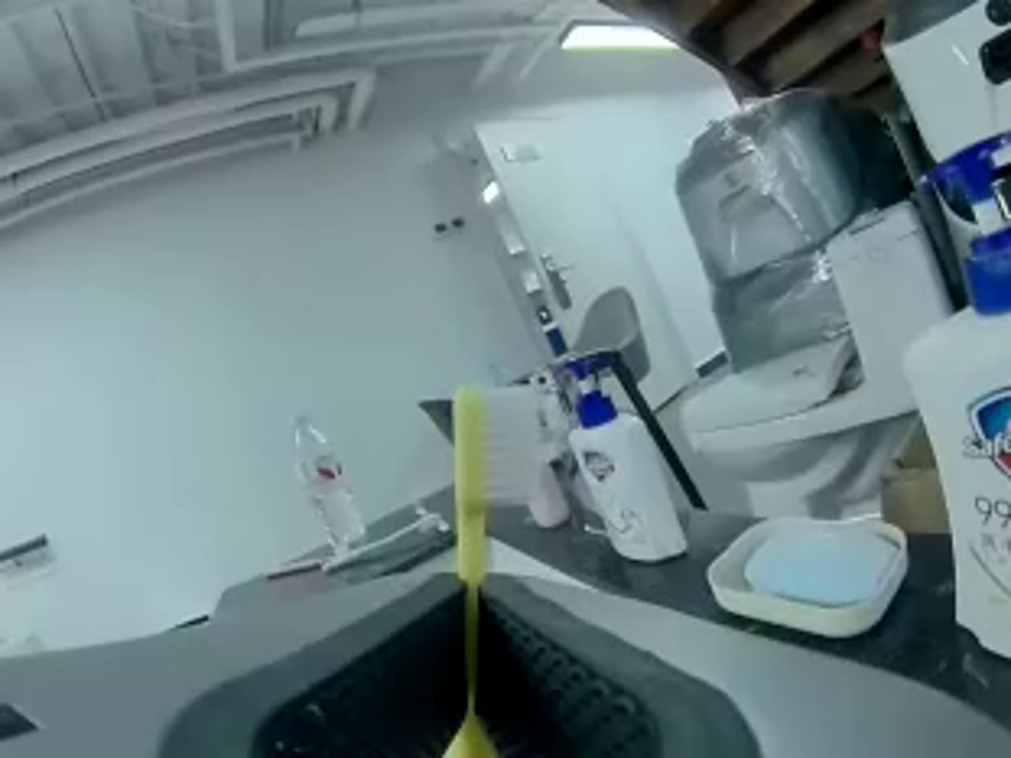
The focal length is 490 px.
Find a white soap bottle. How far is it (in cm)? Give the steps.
Pixel: (622, 476)
Opposite edges: (586, 493), (662, 462)
Size in the image = sqrt((662 - 586)**2 + (493 - 462)**2) = 82 px
Actual size ~ 6.4 cm
Depth = focal length * actual size / size in the image = 490 * 6.4 / 82 = 38.2 cm
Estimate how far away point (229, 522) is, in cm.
201.1
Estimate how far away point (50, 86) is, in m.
1.645
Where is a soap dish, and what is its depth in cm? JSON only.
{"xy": [733, 574], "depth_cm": 26.3}
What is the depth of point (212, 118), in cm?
200.8
